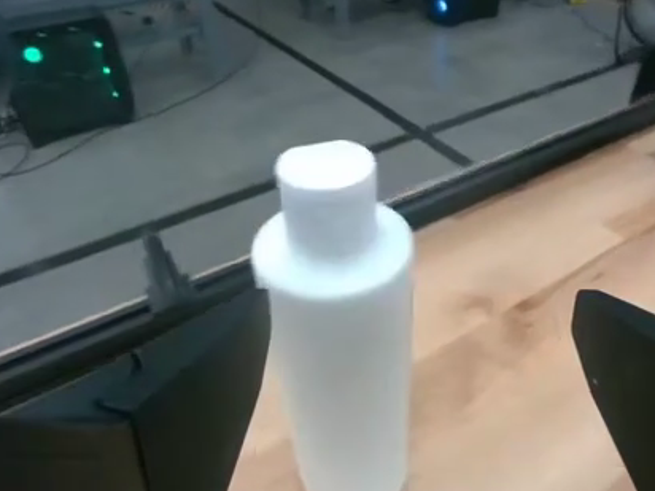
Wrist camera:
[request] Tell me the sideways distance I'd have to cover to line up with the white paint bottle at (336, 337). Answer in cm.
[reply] left 2.5 centimetres
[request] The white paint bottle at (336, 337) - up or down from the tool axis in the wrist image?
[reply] down
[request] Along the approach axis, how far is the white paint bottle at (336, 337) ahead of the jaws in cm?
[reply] approx. 3.1 centimetres
